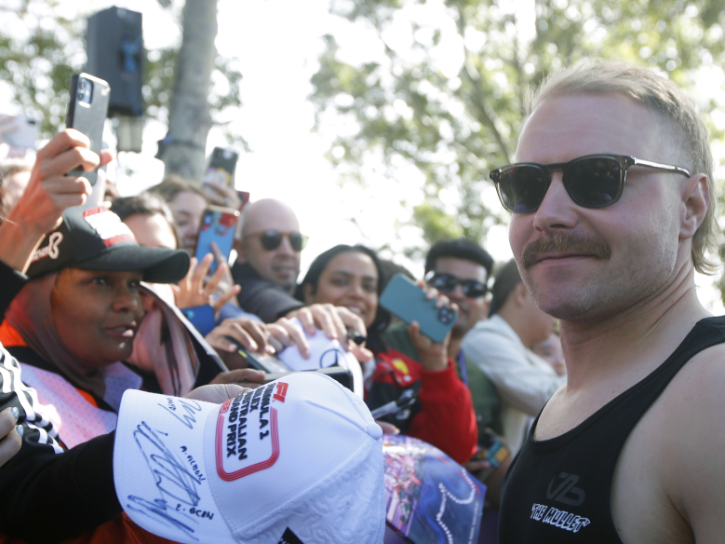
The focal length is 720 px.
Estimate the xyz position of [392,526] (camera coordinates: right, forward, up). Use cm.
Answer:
(8, 191, -68)

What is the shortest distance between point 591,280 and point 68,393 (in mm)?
1416

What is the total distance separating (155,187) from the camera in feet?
13.1

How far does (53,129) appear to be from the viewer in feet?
40.1

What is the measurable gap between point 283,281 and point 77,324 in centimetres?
191

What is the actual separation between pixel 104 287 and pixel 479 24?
14224 millimetres

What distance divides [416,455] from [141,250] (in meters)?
1.07

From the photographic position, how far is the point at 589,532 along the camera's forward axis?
1408 millimetres

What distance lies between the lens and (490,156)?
53.8 ft

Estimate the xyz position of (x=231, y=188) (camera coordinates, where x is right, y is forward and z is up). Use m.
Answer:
(-0.78, 4.36, 0.49)

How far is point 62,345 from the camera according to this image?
217 centimetres

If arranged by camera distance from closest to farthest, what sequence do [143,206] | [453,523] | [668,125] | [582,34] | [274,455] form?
1. [274,455]
2. [668,125]
3. [453,523]
4. [143,206]
5. [582,34]

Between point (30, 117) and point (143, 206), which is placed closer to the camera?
point (143, 206)

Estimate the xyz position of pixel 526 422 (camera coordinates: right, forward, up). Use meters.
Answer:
(0.93, 4.06, -0.85)

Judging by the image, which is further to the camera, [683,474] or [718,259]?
[718,259]

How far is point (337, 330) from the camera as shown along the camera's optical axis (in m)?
2.72

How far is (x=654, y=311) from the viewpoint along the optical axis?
169cm

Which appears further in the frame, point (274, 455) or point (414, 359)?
point (414, 359)

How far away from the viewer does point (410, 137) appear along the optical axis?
17124 mm

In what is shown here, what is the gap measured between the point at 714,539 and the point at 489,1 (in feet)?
49.0

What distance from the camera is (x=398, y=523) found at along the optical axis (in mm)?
1866

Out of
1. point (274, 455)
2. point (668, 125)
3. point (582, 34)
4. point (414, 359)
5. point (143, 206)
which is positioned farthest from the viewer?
point (582, 34)

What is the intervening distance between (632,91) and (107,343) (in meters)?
1.62
